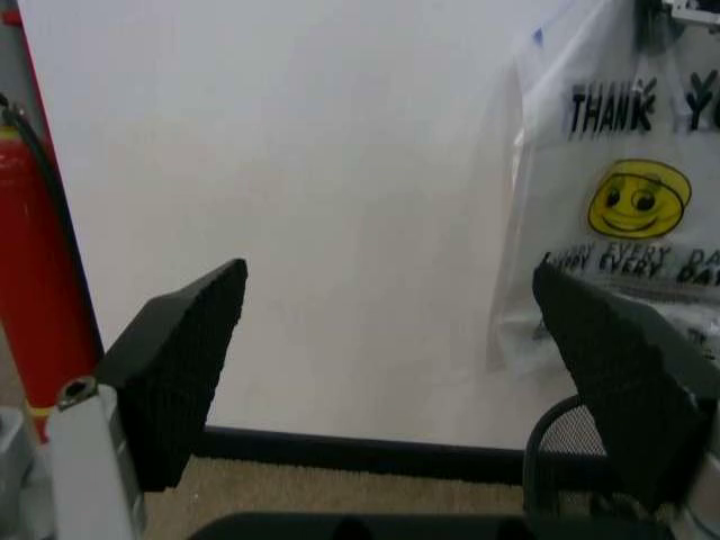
Is the spot at pixel (675,390) or the spot at pixel (390,93) the nearer one?
=> spot at pixel (675,390)
How far is it from the spot at pixel (390,93) over to the spot at pixel (36,89) in metres? Just the number.
=> 0.514
Between the spot at pixel (150,314) and the spot at pixel (675,390), how far is it in metres? Just the number.
=> 0.118
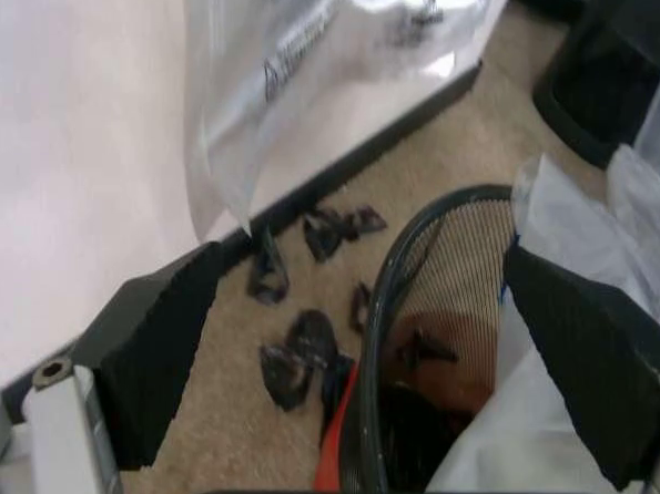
Is the spot at pixel (79,12) or the spot at pixel (296,288) the nearer one?
=> spot at pixel (79,12)
How far is it from the spot at pixel (616,112) over to the spot at pixel (79,12) in metres? Just the number.
=> 0.841
Between the spot at pixel (257,462) and the spot at pixel (242,315), how far is it in metres? Just the number.
=> 0.131
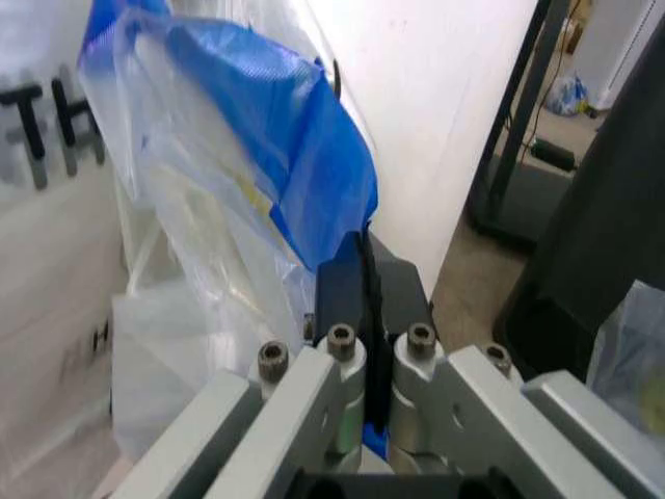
Is the spot at pixel (596,208) or the spot at pixel (493,324) the nearer one?
=> spot at pixel (596,208)
How far is it from the spot at pixel (591,64) over to the spot at pixel (493,324) in metres? Just the number.
=> 1.993
Between the spot at pixel (20,239) and the spot at pixel (596,208), how far is it in metres? Just the number.
=> 0.764
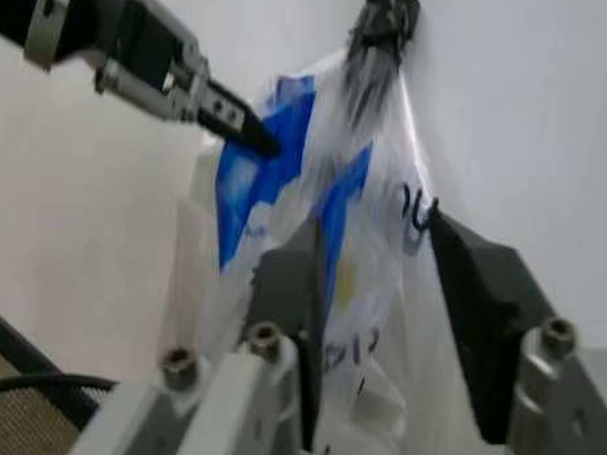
Is the spot at pixel (19,25) or the spot at pixel (144,178) the nearer one?
=> spot at pixel (19,25)
How far is it from the spot at pixel (438,86) over to the spot at pixel (347,449) in metres? Just the number.
=> 0.307
Between the spot at pixel (15,307) and the spot at pixel (19,25), how far is it in metres? Just the number.
=> 0.725
